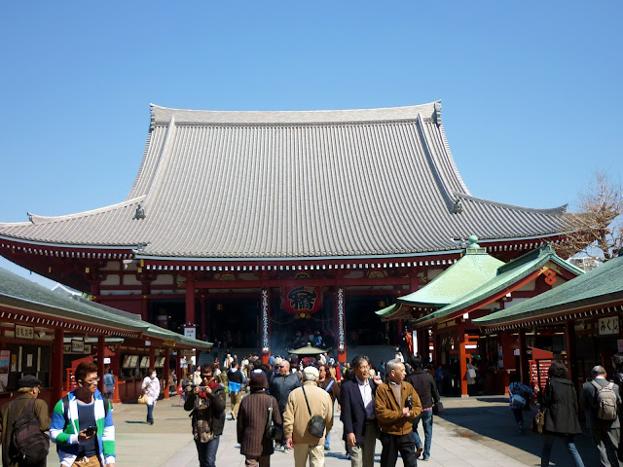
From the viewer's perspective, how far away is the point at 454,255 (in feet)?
106

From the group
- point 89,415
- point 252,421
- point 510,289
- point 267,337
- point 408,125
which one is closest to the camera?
point 89,415

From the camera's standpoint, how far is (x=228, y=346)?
3806 cm

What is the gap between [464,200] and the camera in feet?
126

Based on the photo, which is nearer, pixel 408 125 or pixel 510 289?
pixel 510 289

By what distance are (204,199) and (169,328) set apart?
24.8 ft

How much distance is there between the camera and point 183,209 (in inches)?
1544

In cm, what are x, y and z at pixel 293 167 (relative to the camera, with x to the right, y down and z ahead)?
(-108, -394, 4334)

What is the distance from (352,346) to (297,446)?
28926 mm

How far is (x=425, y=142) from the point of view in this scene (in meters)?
44.3

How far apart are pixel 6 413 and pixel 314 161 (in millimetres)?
37027

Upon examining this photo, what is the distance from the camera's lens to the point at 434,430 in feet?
49.9

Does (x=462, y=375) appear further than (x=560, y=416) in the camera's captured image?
Yes

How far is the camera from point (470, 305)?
1973 centimetres

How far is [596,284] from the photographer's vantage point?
513 inches

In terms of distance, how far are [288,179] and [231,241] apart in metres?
8.24

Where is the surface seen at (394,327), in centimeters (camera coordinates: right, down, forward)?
(436, 492, 3784)

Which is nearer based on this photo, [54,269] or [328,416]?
[328,416]

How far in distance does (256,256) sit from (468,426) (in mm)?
18458

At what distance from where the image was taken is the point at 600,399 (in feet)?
29.5

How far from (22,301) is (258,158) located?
33.2m

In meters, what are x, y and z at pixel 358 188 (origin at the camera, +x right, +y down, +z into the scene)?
(2.65, -2.54, 40.59)

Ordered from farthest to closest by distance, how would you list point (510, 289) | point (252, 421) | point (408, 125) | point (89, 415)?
1. point (408, 125)
2. point (510, 289)
3. point (252, 421)
4. point (89, 415)
